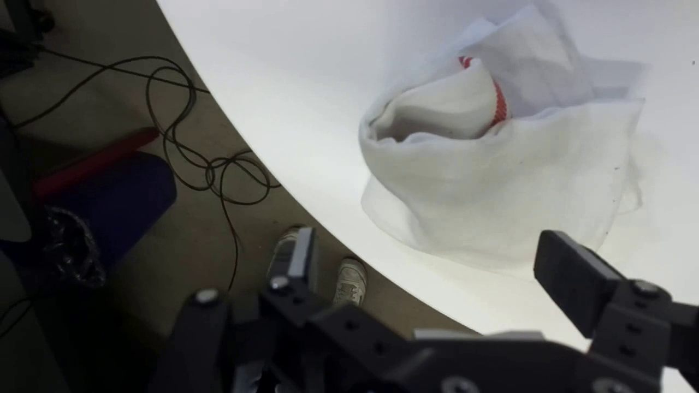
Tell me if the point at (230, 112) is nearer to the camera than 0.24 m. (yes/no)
No.

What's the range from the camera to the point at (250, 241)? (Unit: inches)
Looks like 56.8 in.

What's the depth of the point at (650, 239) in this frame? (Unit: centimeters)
The point at (650, 239) sits about 27.2 cm away.

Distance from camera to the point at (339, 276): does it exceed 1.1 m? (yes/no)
Yes.

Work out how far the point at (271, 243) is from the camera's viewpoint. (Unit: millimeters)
Roughly 1425 mm.

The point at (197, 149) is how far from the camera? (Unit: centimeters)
The point at (197, 149) sits about 128.9 cm away.

